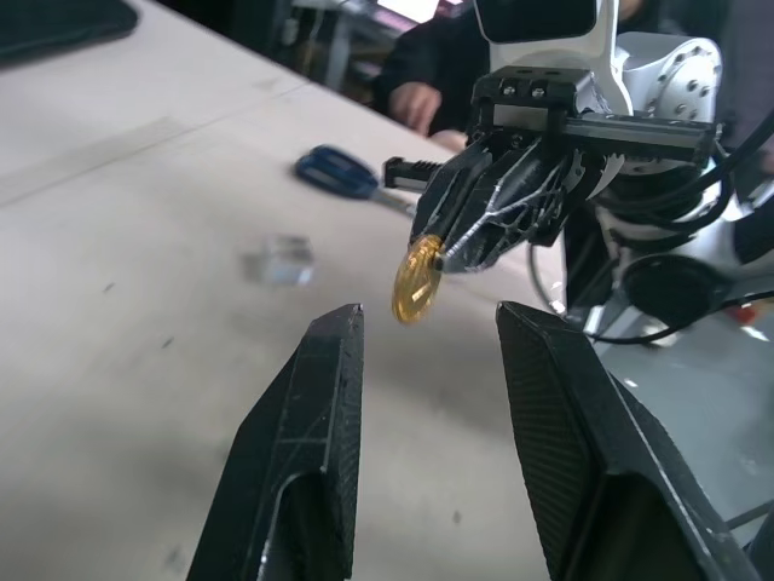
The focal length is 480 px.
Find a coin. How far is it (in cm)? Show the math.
Pixel: (419, 277)
Edge pixels: (405, 324), (430, 235)
Size in the image = √((430 − 405)² + (324 − 235)²) = 92 px
Actual size ≈ 2.4 cm
Distance = focal length × actual size ÷ size in the image = 480 × 2.4 ÷ 92 = 12.5 cm
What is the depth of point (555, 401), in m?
0.07
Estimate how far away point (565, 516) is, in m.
0.06
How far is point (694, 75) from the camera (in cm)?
23.2
